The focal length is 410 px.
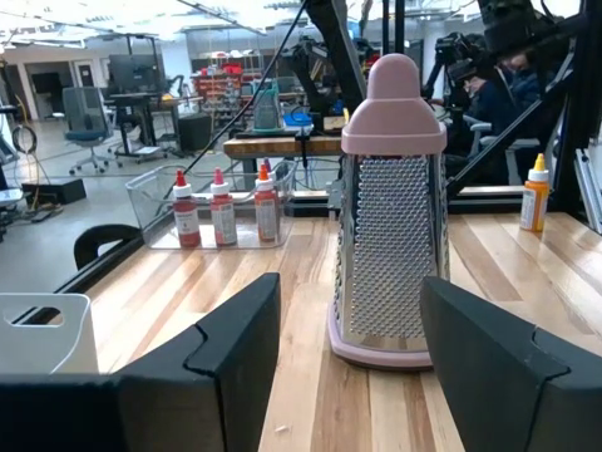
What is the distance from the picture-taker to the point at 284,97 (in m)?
2.16

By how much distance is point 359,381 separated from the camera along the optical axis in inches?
13.59

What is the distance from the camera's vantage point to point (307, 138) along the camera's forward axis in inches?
75.38

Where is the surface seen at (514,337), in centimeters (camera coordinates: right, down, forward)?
(3.8, 2.0, 6.9)

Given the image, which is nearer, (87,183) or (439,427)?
(439,427)

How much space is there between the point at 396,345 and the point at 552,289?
0.24 metres

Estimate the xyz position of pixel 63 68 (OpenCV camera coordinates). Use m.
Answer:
(-2.499, -1.657, 4.353)

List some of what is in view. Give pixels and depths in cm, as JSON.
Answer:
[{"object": "grater", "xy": [389, 215], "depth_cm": 31.9}]

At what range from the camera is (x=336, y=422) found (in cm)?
30.4

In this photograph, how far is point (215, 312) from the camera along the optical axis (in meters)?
0.08

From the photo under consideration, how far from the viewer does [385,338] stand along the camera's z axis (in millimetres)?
347

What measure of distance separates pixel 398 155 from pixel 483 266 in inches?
11.84

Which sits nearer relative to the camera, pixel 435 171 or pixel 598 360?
pixel 598 360

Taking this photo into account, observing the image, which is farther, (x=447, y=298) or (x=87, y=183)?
(x=87, y=183)

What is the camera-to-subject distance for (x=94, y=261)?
1.965 ft

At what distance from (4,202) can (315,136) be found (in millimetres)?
2756

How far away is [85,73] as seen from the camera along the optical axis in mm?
4421

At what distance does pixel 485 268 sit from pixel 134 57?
15.042 feet
